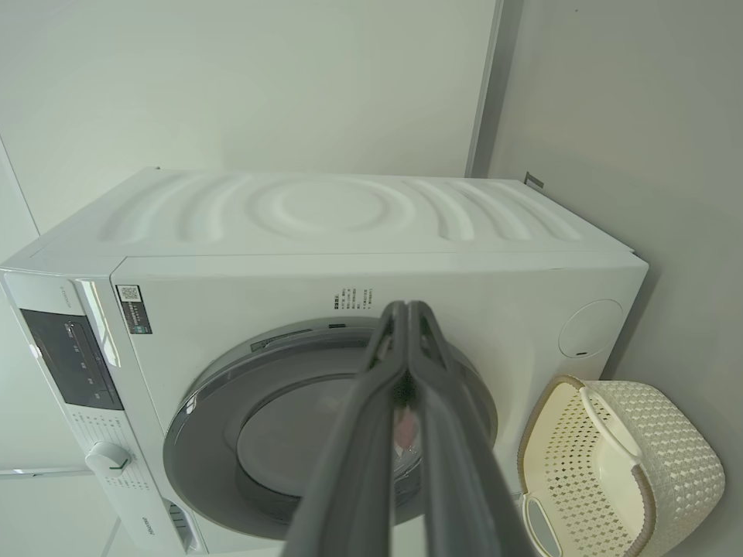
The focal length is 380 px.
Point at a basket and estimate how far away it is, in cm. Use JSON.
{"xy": [681, 457], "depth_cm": 43.3}
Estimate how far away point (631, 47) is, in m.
0.564
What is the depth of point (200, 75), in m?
0.764
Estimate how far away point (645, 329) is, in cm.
54.2
